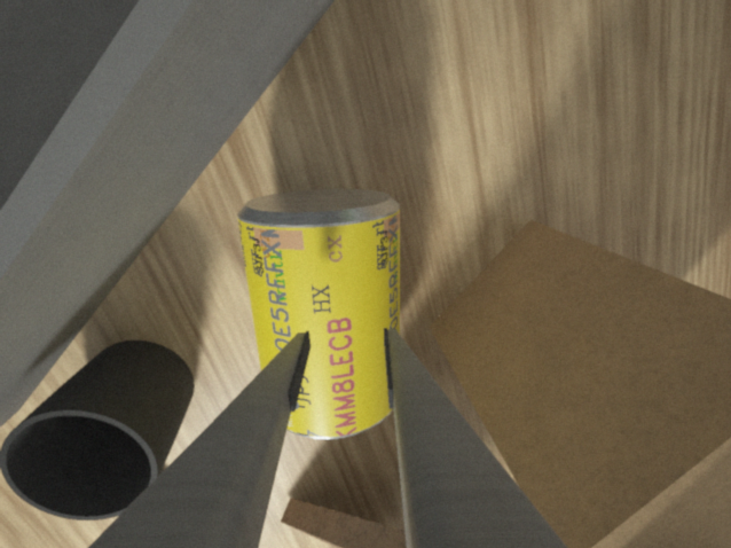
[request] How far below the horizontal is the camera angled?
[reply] 69°
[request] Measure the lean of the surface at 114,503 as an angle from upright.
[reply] 0°
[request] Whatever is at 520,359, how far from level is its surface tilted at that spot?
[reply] 90°
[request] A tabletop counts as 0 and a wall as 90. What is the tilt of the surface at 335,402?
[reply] 1°
